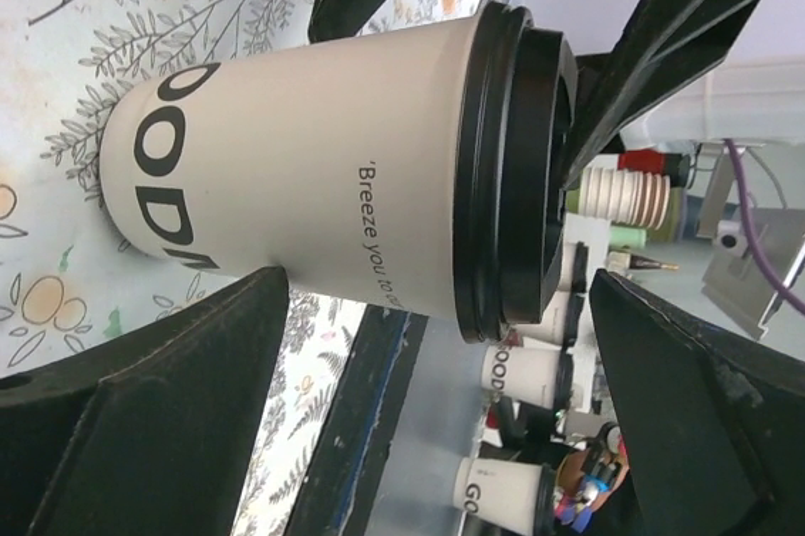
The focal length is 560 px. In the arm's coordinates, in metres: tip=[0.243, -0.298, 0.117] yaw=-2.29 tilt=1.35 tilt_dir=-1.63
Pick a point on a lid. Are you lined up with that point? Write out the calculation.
Lid: pixel (512, 149)
Spot straight below the gripper: (140, 247)
Offset right in the picture ≈ -0.022 m, after correcting for the viewing angle (in raw pixels, the point is right of the landing spot)
Offset up in the picture ≈ 0.038 m
Picture right, in the arm's axes = (cos(yaw), sin(yaw)) = (cos(-2.29), sin(-2.29)) = (-0.659, -0.752)
Picture up, in the arm's axes = (-sin(yaw), cos(yaw)) = (0.752, -0.659)
Move = offset right × picture right + offset up × picture up = -0.022 × (-0.659, -0.752) + 0.038 × (0.752, -0.659) = (0.043, -0.008) m
Target = tip + move = (0.243, -0.298) + (0.043, -0.008) = (0.286, -0.306) m
Length of the move = √(0.043² + (-0.008)²) = 0.044 m
Lined up (within 0.02 m)? 0.044 ≥ 0.02, so no
